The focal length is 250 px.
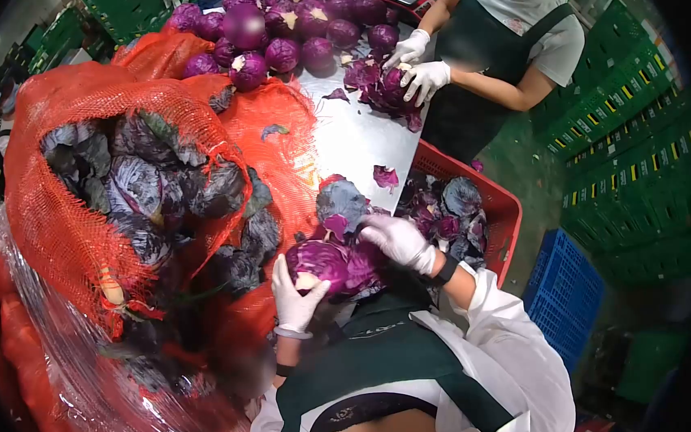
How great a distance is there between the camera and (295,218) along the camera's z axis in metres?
0.572

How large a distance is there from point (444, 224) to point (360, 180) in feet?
1.629

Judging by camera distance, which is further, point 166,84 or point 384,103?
point 384,103

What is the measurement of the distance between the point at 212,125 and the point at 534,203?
6.426ft

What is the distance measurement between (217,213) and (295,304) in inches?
8.27

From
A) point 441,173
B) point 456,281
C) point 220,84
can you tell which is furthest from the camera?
point 441,173

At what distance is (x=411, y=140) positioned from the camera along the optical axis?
63.7cm

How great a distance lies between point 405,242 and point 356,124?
1.240ft

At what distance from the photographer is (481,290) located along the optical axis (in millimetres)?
351

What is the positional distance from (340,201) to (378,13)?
0.649 m

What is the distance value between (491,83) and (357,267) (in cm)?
55.8

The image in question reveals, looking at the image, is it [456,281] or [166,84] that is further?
[456,281]

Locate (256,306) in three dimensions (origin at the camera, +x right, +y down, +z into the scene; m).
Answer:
(-0.195, 0.203, 0.503)

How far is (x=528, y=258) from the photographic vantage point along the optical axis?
1371 millimetres

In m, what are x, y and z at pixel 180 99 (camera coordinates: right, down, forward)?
(-0.235, -0.166, 0.273)

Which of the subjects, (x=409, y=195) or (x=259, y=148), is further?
(x=409, y=195)

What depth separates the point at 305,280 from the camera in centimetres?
43.5

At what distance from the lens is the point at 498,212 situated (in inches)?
36.17

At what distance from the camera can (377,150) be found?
624 millimetres

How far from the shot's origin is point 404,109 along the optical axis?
592mm

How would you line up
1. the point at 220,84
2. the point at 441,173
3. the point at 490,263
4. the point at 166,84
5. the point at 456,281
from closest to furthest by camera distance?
1. the point at 166,84
2. the point at 456,281
3. the point at 220,84
4. the point at 490,263
5. the point at 441,173

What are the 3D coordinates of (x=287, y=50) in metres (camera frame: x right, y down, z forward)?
(-0.160, -0.467, 0.579)

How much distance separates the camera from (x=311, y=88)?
656mm
